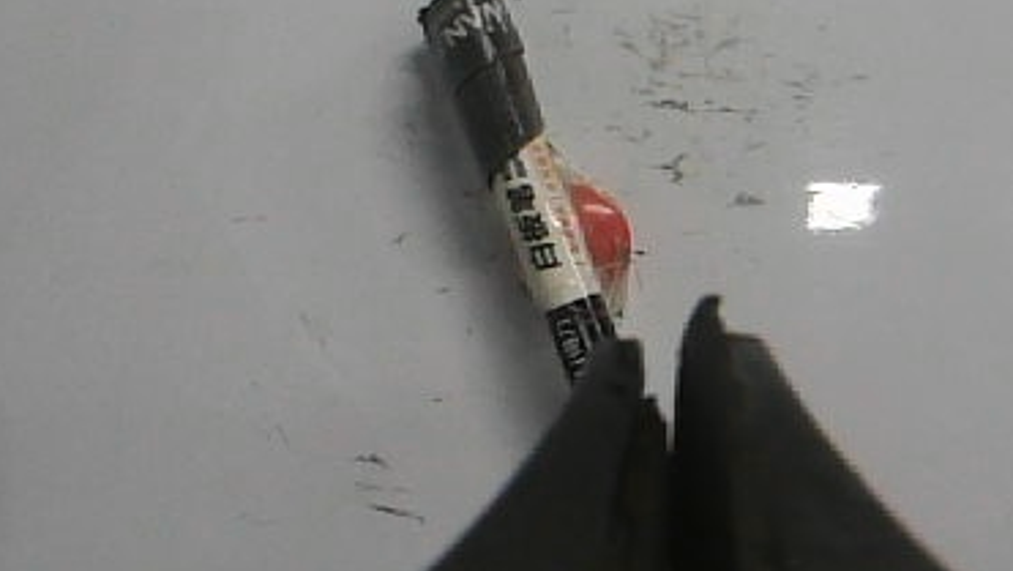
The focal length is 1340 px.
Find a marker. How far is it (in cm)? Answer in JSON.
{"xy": [468, 23], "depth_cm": 31.2}
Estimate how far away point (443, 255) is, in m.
0.33
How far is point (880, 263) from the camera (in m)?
0.33
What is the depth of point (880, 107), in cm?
33.7
